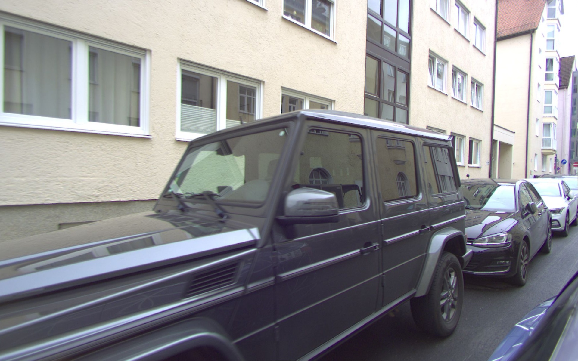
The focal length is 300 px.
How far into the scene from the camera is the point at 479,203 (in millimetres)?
5983

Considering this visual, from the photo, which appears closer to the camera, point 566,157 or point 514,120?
point 514,120

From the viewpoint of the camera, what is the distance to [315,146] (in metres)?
1.67

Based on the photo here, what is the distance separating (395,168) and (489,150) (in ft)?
52.8

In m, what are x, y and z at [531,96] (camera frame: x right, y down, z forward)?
(19.08, -6.04, 23.12)

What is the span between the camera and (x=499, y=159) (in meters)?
20.0

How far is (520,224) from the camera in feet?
13.9

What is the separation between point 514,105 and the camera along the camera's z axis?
23865mm

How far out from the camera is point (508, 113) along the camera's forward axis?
949 inches

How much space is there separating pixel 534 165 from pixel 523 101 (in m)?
4.90

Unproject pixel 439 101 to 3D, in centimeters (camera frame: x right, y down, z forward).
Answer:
(604, -284, 1165)

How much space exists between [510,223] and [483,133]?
13.3 m

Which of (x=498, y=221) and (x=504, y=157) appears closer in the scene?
(x=498, y=221)

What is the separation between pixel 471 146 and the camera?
566 inches

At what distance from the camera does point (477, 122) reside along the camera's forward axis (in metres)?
14.4

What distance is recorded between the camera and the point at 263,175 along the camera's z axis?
320cm

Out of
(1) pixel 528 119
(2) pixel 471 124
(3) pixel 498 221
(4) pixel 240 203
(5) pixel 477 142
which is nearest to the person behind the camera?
(4) pixel 240 203

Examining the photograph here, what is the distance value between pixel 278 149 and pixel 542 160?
30909mm

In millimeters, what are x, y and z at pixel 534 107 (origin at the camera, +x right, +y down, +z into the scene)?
(19178, -5143, 22971)

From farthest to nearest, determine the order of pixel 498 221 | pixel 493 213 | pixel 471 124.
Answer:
pixel 471 124
pixel 493 213
pixel 498 221

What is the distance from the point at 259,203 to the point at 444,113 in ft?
37.6

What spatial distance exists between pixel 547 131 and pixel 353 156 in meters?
33.2

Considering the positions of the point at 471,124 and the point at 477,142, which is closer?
the point at 471,124
